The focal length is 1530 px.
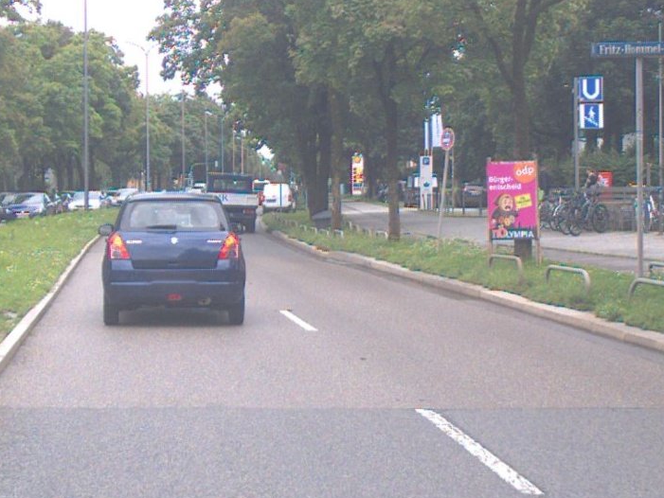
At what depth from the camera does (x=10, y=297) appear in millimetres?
20308

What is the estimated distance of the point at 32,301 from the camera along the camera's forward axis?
20112 mm

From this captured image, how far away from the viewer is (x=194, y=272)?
16908mm

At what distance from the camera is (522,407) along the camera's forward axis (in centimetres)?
1127

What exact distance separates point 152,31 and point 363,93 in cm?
2817

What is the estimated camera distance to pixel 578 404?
1145cm

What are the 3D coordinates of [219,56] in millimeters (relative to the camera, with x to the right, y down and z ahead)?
(-4111, -6675, 55349)

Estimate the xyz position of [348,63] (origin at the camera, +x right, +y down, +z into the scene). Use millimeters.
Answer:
(354, -3932, 33983)

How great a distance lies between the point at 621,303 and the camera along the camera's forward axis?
59.0ft

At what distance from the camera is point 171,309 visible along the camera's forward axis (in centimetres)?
1758

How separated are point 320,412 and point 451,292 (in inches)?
560

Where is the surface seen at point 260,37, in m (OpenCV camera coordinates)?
(-2.21, -6.25, 47.15)

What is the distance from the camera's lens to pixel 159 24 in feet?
202

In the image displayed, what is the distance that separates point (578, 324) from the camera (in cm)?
1796
